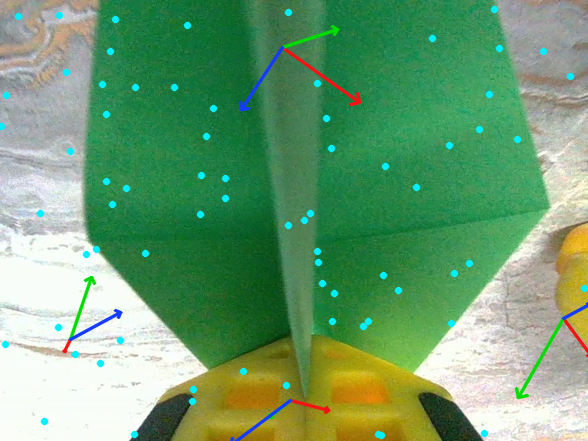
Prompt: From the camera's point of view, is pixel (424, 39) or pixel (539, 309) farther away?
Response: The more distant is pixel (539, 309).

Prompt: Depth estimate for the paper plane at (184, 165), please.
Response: Roughly 3 inches.

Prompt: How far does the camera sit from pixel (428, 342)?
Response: Roughly 4 inches from the viewpoint.

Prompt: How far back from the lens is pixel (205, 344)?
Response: I'd estimate 4 inches.

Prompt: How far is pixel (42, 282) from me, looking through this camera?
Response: Its depth is about 4 inches.

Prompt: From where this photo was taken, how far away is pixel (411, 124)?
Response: Looks like 3 inches.

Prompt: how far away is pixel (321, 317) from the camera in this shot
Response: Maybe 4 inches.

